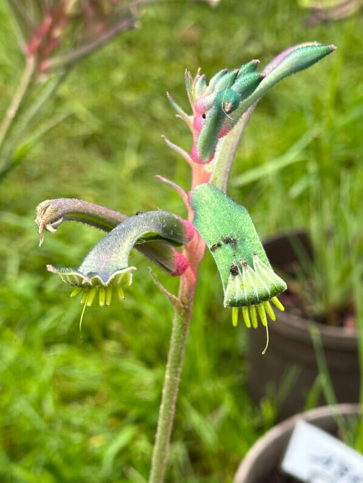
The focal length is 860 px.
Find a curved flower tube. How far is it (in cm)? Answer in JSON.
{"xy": [113, 247], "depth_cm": 30.3}
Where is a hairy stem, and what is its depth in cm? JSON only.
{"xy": [176, 357], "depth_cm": 36.6}
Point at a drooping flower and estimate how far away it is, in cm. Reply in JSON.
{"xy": [237, 255], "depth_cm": 30.0}
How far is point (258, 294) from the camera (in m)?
0.29
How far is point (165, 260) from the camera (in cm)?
34.4
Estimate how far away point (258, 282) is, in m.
0.29
